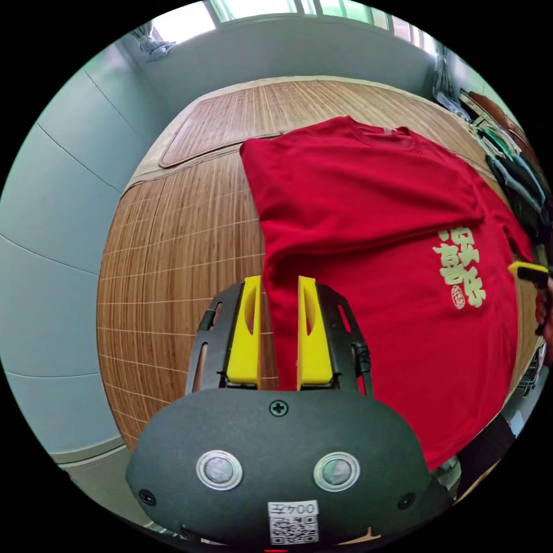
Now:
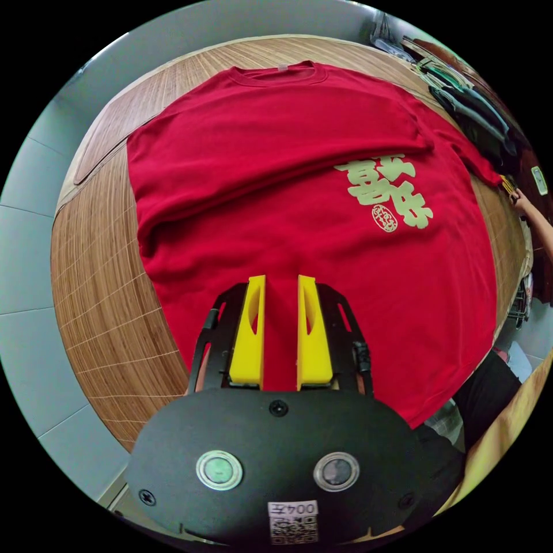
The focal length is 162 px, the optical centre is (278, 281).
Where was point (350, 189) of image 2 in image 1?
[441, 270]
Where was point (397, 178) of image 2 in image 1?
[468, 263]
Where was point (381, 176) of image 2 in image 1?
[460, 262]
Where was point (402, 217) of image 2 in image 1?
[467, 297]
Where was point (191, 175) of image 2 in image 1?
[330, 220]
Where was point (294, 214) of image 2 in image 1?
[406, 283]
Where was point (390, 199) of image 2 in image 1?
[462, 281]
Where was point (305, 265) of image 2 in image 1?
[406, 325]
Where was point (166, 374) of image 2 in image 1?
hidden
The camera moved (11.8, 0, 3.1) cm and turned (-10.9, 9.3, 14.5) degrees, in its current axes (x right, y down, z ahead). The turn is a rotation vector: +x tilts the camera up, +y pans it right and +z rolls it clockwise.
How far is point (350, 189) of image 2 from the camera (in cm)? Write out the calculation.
Match in image 1: (441, 270)
Lens distortion: too large to triangulate
Depth ≈ 16.7 cm
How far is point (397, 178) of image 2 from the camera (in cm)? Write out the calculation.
Match in image 1: (468, 263)
Lens distortion: too large to triangulate
Depth ≈ 16.2 cm
